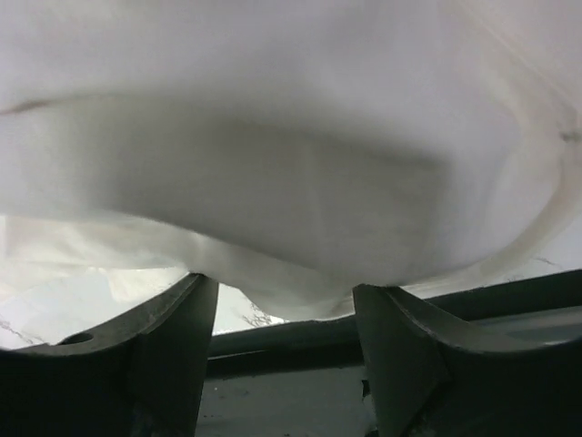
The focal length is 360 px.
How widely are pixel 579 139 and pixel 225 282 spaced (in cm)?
14.2

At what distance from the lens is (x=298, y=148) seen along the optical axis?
129 millimetres

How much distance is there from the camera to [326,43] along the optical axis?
11.2 cm

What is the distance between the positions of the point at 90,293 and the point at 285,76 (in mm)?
193

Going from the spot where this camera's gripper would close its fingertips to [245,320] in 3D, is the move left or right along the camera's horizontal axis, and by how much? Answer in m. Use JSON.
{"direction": "left", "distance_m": 0.023}

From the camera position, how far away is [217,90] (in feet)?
0.416

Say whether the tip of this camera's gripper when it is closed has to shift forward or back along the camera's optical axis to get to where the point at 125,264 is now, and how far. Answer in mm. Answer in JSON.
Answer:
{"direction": "forward", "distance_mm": 23}

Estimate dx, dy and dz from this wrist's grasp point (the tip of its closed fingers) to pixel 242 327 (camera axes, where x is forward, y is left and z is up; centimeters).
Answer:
(5.6, 2.5, -4.2)

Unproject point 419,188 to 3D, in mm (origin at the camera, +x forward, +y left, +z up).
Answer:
(124, -46, 11)

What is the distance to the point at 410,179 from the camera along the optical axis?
124 millimetres

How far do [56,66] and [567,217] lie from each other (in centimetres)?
20.1

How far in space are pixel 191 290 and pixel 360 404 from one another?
15.4cm

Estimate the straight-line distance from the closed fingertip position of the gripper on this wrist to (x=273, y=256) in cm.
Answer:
0.8

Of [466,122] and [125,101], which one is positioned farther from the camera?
[125,101]

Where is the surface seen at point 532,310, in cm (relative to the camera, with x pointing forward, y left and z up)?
(15.3, -10.6, -4.0)

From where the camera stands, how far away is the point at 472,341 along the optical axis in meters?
0.067

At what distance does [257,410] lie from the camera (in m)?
0.244

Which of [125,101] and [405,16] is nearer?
[405,16]

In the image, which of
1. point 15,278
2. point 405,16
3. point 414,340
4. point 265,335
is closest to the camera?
point 414,340

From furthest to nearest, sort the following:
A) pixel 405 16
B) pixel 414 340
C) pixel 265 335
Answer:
pixel 265 335 → pixel 405 16 → pixel 414 340

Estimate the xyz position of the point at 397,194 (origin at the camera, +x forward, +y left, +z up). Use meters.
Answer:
(0.127, -0.039, 0.009)

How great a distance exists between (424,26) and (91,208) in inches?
5.77

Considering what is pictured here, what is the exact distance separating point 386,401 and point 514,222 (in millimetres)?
81

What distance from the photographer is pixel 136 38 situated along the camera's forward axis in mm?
128

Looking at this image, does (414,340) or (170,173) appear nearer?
(414,340)

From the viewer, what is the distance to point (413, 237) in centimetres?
13.1

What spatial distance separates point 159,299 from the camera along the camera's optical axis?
100 millimetres
